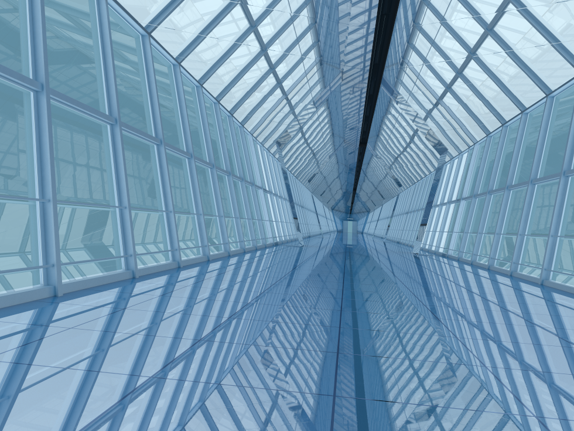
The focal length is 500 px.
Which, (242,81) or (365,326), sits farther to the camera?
(242,81)

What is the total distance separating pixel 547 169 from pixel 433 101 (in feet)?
68.5

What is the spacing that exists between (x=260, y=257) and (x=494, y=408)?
10.7 metres

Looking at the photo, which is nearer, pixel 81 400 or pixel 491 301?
pixel 81 400

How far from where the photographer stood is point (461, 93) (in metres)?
11.2

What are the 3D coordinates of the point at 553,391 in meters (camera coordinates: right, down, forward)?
(1.58, 0.99, 3.38)

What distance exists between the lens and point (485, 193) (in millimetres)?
17143

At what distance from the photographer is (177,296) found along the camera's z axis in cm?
616

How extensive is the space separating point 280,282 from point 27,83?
183 inches

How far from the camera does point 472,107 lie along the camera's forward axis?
13.0 meters

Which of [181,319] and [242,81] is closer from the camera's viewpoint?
[181,319]

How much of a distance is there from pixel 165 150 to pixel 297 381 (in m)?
7.25

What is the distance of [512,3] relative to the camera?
6207 millimetres

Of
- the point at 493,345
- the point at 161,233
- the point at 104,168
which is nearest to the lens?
the point at 493,345

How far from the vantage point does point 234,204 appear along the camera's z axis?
1567cm

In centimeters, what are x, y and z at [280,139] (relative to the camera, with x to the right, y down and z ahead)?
(-26, -307, 2090)

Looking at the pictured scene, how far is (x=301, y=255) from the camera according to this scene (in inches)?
618

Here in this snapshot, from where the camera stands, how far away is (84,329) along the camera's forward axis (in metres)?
4.22

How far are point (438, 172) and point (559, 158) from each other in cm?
1175

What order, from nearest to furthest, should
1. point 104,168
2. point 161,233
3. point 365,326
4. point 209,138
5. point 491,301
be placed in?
point 365,326, point 491,301, point 209,138, point 161,233, point 104,168

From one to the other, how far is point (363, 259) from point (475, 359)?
456 inches

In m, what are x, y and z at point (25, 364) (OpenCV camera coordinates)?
(-1.49, 0.80, 3.24)

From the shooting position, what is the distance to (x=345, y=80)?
9.60 metres
